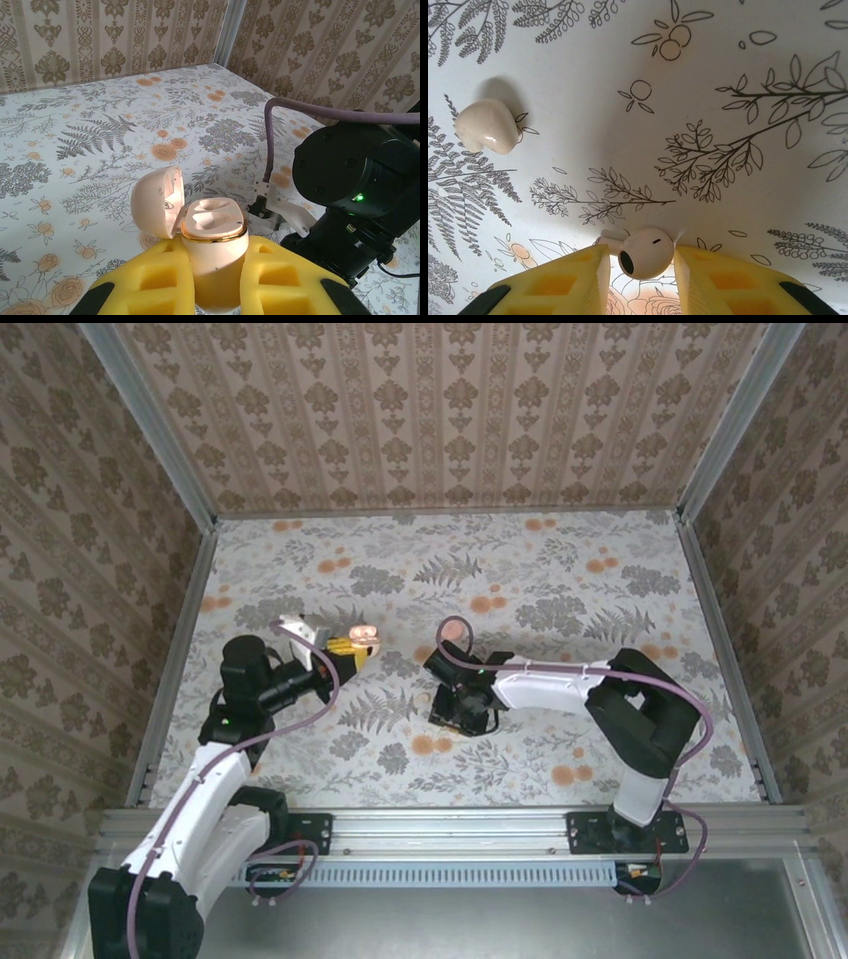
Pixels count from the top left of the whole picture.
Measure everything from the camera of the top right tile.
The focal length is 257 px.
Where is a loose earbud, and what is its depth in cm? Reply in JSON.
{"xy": [487, 127], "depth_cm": 7.7}
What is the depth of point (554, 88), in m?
0.08
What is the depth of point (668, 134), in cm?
7.2
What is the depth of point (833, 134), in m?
0.06
